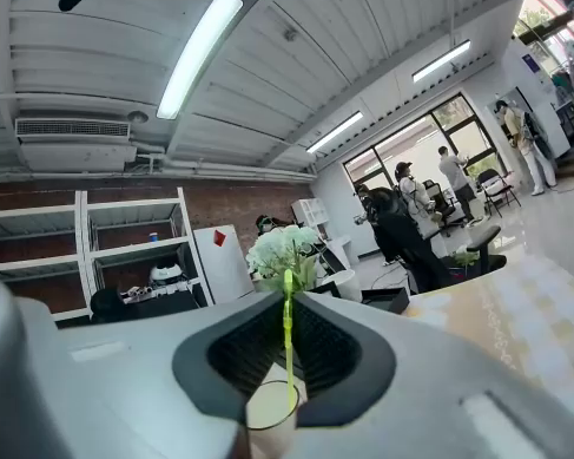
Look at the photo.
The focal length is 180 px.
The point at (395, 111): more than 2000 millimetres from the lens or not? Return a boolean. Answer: True
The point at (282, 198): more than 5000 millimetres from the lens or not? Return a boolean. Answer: False
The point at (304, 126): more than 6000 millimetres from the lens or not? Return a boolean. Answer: False
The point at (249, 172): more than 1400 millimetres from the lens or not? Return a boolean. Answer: True
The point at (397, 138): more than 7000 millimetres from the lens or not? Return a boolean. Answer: False
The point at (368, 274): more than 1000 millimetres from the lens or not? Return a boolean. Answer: True
